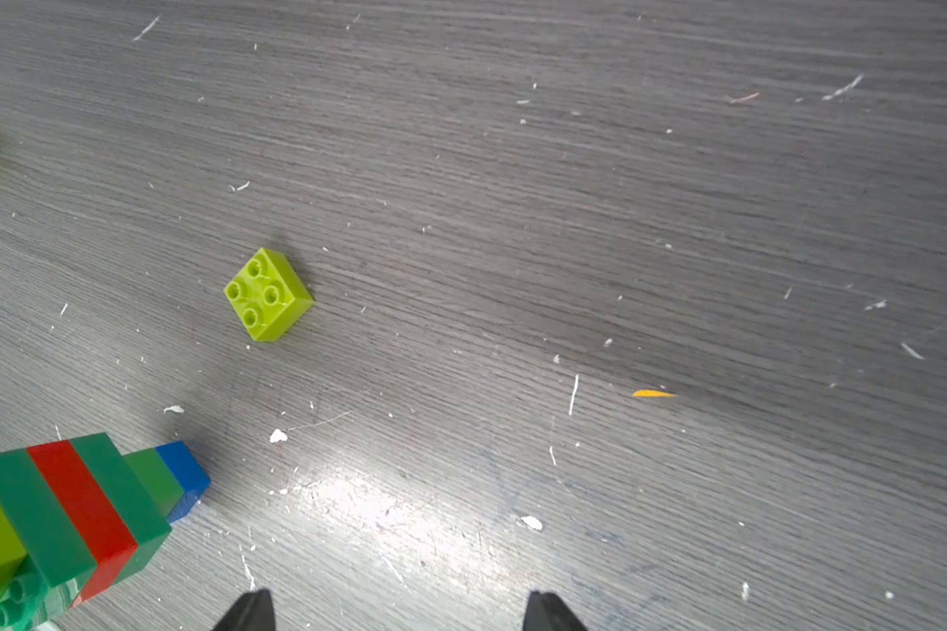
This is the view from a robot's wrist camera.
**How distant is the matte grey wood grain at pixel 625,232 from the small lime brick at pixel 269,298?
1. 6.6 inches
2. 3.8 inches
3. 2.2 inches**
1

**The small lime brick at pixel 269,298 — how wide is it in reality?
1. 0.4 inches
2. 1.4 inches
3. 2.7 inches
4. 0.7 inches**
2

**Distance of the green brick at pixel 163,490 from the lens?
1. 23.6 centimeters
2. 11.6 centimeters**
1

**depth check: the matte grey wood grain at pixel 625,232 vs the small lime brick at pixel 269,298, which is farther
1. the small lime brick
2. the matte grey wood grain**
1

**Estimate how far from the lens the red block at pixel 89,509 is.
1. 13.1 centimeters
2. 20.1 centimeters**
2

